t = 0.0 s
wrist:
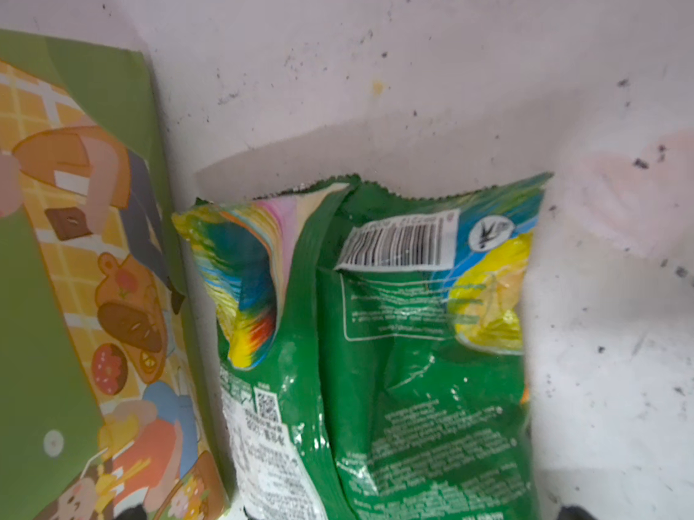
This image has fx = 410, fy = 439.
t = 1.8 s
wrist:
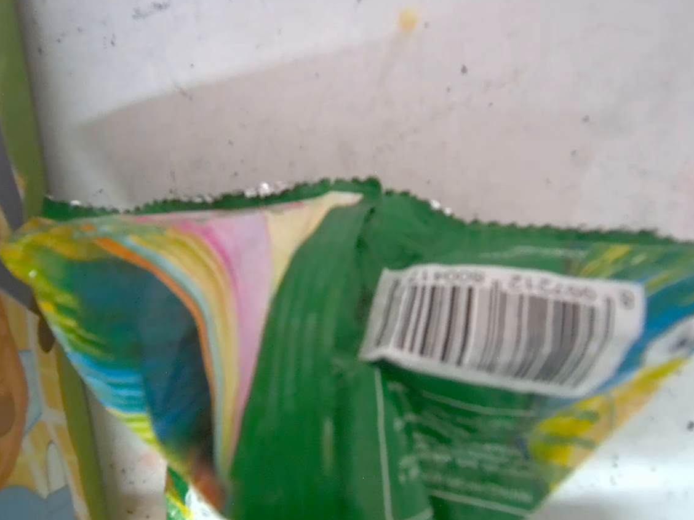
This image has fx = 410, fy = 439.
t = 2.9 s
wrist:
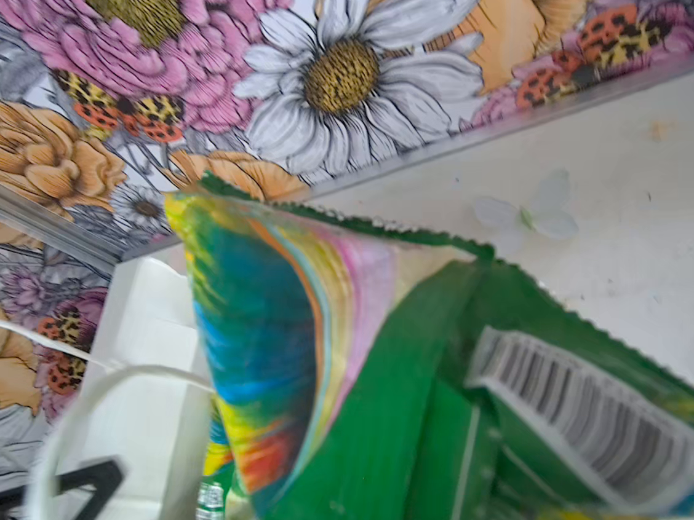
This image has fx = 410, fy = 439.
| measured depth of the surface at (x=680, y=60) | 461mm |
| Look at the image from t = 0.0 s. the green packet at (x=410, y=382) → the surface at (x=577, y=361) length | 56mm |
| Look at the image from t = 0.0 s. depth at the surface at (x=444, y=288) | 121mm |
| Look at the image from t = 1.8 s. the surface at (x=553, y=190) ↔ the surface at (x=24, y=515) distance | 134mm |
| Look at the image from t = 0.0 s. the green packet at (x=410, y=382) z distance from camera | 127mm |
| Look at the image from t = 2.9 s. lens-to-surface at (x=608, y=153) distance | 441mm |
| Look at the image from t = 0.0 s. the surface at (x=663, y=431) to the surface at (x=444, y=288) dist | 83mm |
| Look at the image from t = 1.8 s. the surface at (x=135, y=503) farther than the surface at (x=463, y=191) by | 35mm |
